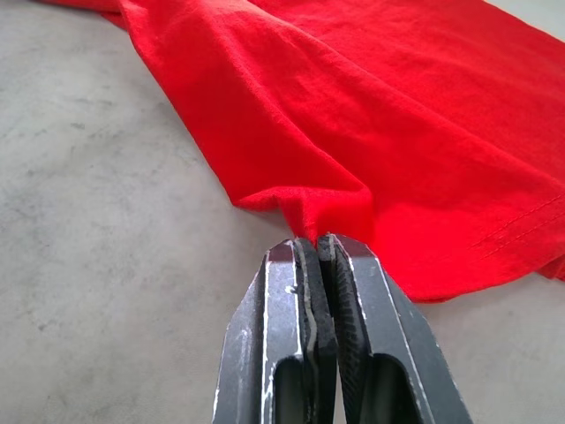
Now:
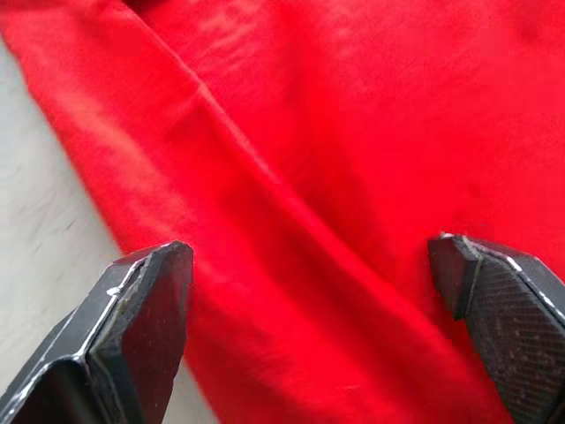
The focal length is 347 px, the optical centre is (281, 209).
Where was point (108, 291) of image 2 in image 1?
on the gripper
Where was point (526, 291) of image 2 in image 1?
on the gripper
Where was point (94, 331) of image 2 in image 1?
on the gripper
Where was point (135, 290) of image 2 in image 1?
on the gripper
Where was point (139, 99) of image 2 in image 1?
out of view
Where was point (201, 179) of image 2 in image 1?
out of view
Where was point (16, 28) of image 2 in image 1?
out of view
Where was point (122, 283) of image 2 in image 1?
on the gripper
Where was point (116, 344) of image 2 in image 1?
on the gripper
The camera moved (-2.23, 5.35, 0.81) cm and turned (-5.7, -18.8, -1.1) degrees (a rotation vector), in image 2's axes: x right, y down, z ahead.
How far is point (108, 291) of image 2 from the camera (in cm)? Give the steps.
Match in image 1: it moves with the camera, so can't triangulate
Estimated depth ≈ 6.8 cm
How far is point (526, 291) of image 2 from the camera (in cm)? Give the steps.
Match in image 1: it moves with the camera, so can't triangulate
Estimated depth ≈ 6.5 cm
